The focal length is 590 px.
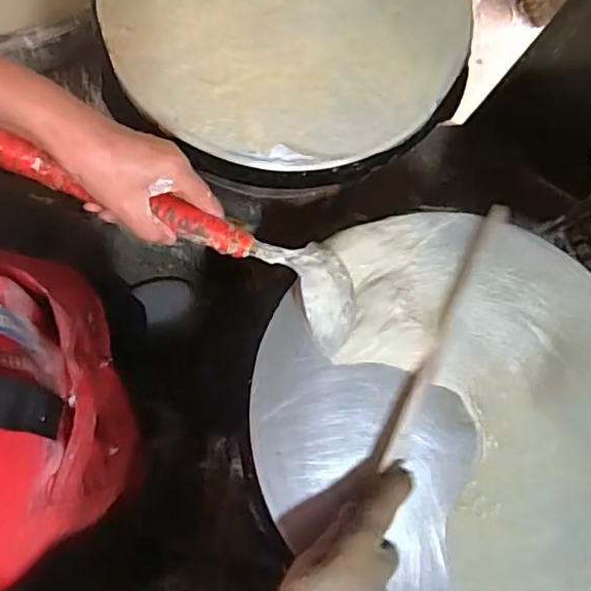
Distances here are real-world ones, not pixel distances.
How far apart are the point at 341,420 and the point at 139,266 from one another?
101.4 cm

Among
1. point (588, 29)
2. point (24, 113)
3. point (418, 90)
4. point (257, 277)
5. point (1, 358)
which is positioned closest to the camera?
point (24, 113)

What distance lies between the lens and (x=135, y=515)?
1.272 meters

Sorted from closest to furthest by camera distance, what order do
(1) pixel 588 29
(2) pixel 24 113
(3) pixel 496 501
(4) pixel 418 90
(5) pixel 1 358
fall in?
(2) pixel 24 113
(5) pixel 1 358
(3) pixel 496 501
(4) pixel 418 90
(1) pixel 588 29

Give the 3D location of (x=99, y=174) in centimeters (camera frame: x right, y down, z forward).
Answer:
(-14.2, -8.7, 40.8)

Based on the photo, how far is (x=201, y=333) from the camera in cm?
141.0

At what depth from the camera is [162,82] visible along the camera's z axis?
0.575m

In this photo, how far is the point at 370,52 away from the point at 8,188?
1075 millimetres

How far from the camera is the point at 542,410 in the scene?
56.6 cm

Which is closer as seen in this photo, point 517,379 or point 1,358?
point 1,358

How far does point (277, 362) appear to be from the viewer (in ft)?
1.847

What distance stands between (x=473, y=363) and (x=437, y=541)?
0.161m

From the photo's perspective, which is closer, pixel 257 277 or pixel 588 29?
pixel 588 29

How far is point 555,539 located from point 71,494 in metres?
0.445

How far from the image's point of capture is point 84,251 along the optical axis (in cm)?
141.8

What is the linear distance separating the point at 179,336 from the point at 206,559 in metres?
0.614

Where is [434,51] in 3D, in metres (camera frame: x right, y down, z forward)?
(0.146, -0.260, 0.620)

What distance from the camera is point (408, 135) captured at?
2.035ft

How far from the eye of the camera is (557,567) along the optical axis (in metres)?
0.548

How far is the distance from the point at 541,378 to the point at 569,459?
76 millimetres

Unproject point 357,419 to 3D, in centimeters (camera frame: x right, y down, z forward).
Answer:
(5.5, 11.1, 54.6)

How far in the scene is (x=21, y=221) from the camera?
1369 mm

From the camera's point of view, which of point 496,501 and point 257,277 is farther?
point 257,277
